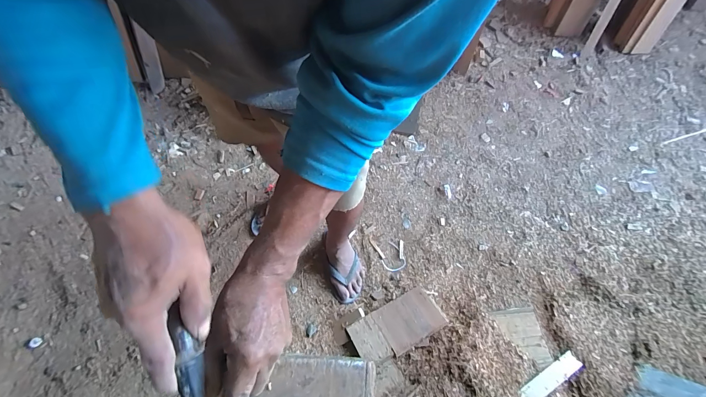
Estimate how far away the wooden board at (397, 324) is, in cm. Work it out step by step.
Opposite edges: (357, 351), (437, 305)
Real size ≈ 27.7 cm
Apparent size = √((437 − 357)² + (351 − 305)²) = 92 px
Focal length ≈ 310 px
Depth = focal length × real size ÷ apparent size = 310 × 27.7 ÷ 92 = 93.3 cm
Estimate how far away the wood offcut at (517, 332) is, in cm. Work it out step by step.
Opposite edges: (509, 308), (547, 366)
Real size ≈ 20.6 cm
Apparent size = √((547 − 509)² + (366 − 308)²) = 69 px
Depth = focal length × real size ÷ apparent size = 310 × 20.6 ÷ 69 = 92.6 cm
